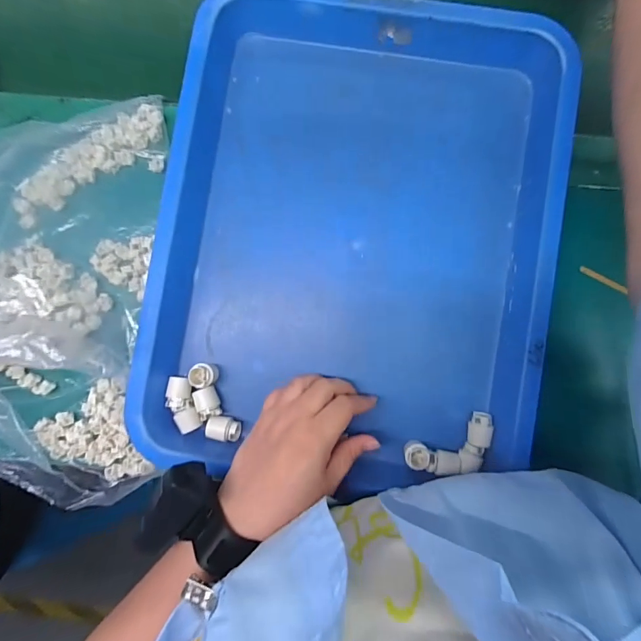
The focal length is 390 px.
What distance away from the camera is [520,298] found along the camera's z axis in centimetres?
33.1

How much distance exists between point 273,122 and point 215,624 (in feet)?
1.339

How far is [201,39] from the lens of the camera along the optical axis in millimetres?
346

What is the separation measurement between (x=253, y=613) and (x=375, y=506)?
10.1 cm

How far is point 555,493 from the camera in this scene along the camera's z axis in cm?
22.6

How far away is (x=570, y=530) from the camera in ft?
0.642

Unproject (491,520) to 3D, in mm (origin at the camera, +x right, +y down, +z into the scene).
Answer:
(104, 121, 230)

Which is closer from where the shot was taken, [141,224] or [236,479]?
[236,479]

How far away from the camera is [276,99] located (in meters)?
0.385

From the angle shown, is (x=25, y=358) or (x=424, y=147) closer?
(x=25, y=358)

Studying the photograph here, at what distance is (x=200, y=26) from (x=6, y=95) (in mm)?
226

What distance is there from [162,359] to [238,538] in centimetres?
16.4

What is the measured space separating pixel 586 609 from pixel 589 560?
0.020m

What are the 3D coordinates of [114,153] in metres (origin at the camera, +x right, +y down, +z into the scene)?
(-0.197, -0.161, 0.385)

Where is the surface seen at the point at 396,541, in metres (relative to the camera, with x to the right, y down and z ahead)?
(0.049, 0.140, 0.245)

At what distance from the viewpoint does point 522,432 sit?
1.023 ft

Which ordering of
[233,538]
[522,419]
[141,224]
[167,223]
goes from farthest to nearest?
[141,224] > [167,223] > [522,419] > [233,538]

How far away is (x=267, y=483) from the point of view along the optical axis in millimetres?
288

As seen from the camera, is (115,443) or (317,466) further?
(115,443)

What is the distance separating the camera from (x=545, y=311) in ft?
1.032

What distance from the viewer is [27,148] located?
39.4 centimetres

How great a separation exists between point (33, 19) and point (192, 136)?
230mm

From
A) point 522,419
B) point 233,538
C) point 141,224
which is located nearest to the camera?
point 233,538
